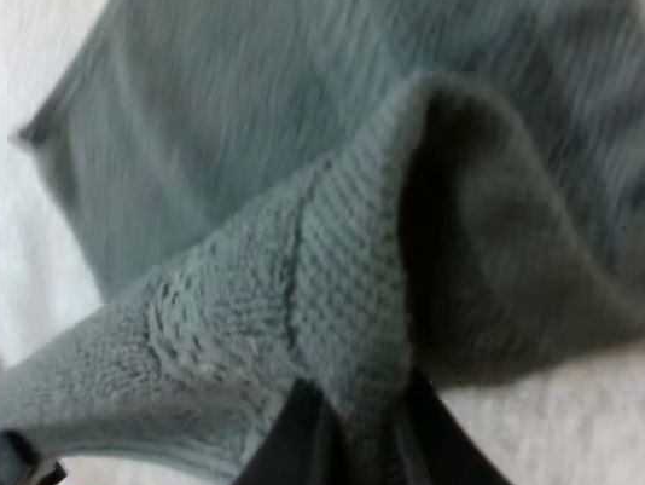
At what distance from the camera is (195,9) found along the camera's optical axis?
0.22 meters

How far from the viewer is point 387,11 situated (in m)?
0.17

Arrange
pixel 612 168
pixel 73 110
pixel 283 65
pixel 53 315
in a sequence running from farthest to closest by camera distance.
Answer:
pixel 53 315 → pixel 73 110 → pixel 283 65 → pixel 612 168

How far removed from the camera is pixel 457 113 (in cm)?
14.4

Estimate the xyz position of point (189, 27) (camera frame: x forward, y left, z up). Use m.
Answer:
(0.229, 0.041, 0.066)

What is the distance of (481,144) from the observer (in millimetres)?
146

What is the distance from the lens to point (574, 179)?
142 millimetres

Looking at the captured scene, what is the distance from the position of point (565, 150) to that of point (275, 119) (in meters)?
0.09

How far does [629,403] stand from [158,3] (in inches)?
7.17

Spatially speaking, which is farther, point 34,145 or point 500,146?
point 34,145

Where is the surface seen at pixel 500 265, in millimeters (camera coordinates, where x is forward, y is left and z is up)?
(150, -36, -5)

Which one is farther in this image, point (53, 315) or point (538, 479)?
point (53, 315)

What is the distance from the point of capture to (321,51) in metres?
0.19

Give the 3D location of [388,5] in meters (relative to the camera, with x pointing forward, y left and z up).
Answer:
(0.166, -0.015, 0.053)

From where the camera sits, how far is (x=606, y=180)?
137 millimetres

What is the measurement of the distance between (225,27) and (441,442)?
6.24 inches

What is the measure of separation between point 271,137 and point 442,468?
14.5 cm

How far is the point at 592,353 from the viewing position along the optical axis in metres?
0.15

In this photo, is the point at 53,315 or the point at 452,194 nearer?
the point at 452,194

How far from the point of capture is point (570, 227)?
14.4 centimetres

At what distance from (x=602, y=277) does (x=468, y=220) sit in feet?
0.09

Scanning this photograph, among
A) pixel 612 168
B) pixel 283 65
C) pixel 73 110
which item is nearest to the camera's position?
pixel 612 168

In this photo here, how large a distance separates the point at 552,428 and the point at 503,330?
24mm
